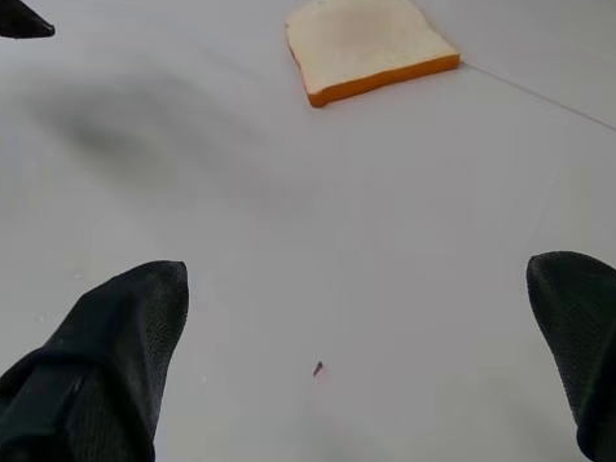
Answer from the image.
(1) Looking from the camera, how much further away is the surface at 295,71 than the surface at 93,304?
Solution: 31.0 cm.
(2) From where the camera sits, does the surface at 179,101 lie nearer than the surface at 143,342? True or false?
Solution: False.
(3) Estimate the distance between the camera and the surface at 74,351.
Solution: 6.6 cm.
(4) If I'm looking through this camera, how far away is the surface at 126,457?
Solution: 7.2 cm.
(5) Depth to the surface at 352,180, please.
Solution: 29.9 cm.
